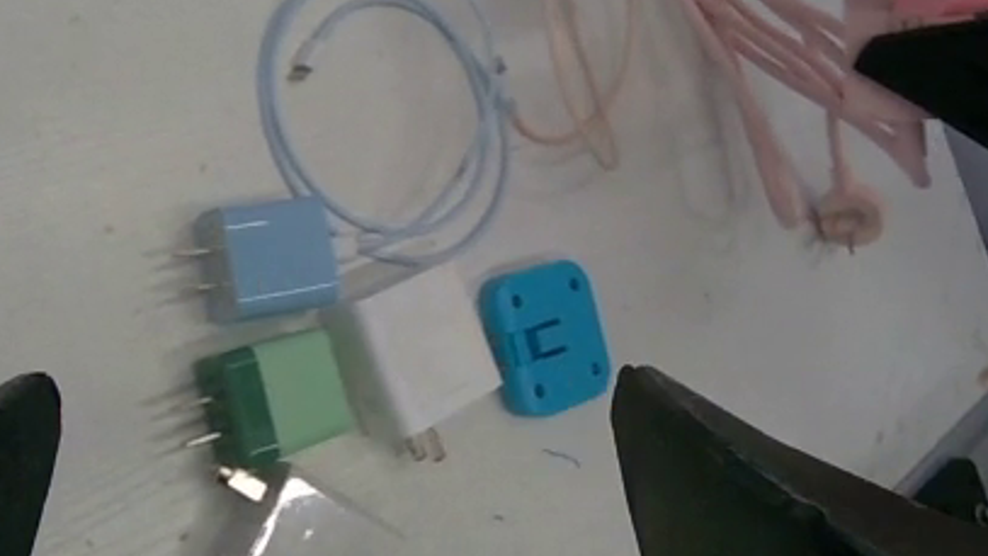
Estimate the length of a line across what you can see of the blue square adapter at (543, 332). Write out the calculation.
Physical span ≈ 6.3 cm
Edges: (528, 271), (564, 409)
Span in pixels = √((564 − 528)² + (409 − 271)²) = 143 px
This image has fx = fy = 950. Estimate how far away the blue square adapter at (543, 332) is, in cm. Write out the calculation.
Depth = focal length × physical span / span in pixels = 950 × 6.3 / 143 = 41.9 cm
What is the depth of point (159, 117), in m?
0.354
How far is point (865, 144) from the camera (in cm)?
61.8
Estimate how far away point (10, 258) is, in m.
0.316
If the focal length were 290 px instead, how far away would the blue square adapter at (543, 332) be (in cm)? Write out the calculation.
Depth = focal length × physical span / span in pixels = 290 × 6.3 / 143 = 12.8 cm
